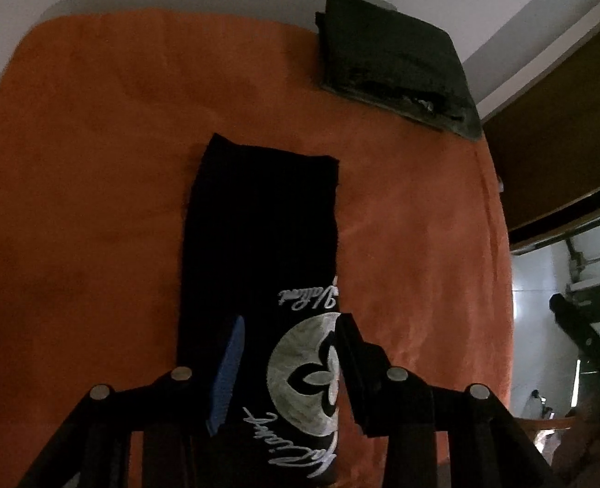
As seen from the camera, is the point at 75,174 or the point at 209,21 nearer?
the point at 75,174

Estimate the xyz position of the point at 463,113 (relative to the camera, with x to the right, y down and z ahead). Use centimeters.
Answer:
(41.3, -32.6, 57.5)

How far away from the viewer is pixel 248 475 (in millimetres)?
306

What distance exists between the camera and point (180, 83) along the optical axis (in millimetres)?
454

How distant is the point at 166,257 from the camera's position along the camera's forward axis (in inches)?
15.47

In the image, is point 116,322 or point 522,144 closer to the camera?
point 116,322

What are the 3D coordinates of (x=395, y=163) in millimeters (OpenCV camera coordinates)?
(210, -175, 584)

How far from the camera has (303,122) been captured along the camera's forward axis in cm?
53.1

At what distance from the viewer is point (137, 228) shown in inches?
15.10

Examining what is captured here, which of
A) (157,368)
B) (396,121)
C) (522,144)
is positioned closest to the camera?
(157,368)

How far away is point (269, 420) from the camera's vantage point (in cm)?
35.0

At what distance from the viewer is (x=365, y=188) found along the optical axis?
0.540 meters

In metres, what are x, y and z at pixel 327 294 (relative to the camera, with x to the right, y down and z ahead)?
(0.042, 0.076, 0.421)

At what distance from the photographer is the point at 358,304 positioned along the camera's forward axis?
48.2 cm

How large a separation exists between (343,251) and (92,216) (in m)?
0.426

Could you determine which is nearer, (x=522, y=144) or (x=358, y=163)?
(x=358, y=163)

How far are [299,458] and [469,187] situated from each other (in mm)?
719

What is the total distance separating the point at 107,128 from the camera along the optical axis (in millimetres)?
386

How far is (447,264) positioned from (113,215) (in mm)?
649

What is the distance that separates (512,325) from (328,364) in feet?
1.852

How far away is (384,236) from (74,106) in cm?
64.7

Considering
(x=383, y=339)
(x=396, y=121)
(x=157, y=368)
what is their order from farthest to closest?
(x=396, y=121)
(x=383, y=339)
(x=157, y=368)
